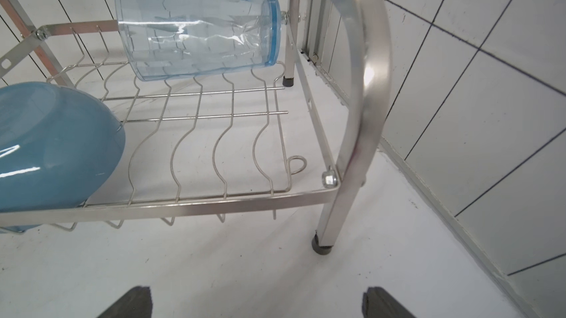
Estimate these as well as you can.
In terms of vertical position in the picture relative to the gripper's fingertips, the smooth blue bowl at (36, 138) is further up.
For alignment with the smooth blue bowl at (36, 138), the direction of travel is left.
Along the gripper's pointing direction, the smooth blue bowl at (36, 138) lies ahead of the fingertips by 6.8 cm.
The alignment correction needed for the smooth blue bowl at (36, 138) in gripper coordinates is 13.9 cm left and 4.3 cm up.
